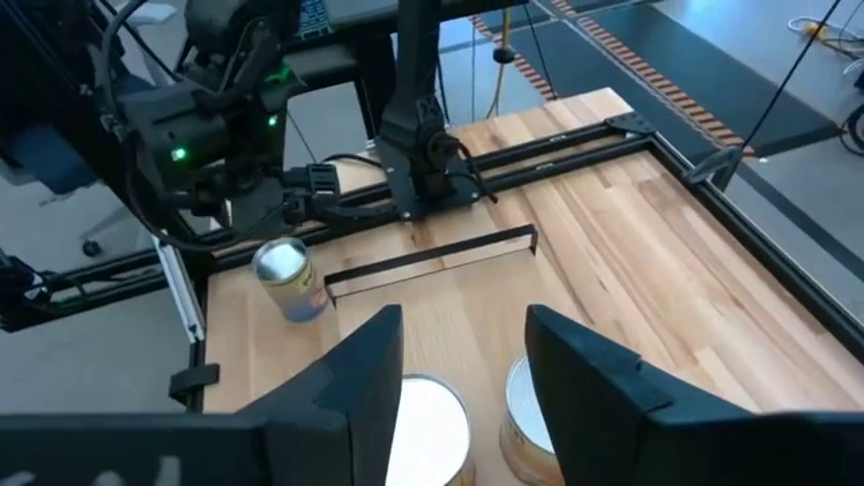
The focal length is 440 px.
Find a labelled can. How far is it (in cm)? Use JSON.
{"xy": [284, 267], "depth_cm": 52.2}
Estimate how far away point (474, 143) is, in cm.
78.1
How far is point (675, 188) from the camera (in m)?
0.669
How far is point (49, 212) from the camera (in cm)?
205.6
